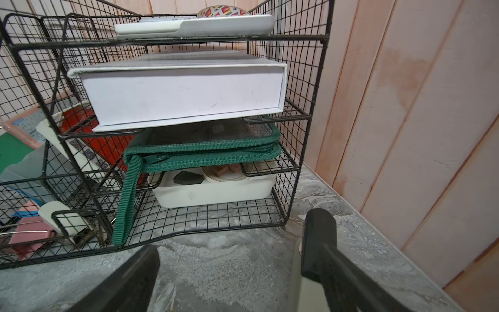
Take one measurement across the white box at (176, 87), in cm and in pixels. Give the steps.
Physical size ~ 16.6 cm
Opposite edges: (88, 97), (286, 75)
Size in pixels = sqrt((286 - 88)**2 + (97 - 75)**2) = 199 px
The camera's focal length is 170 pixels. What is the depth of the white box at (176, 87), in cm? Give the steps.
Distance from the camera = focal length * physical size / size in pixels = 170 * 16.6 / 199 = 14.2 cm
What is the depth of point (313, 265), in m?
0.144
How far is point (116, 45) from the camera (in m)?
0.124
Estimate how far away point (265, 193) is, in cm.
25.7
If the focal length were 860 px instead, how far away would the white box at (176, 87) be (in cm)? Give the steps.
Distance from the camera = focal length * physical size / size in pixels = 860 * 16.6 / 199 = 71.7 cm
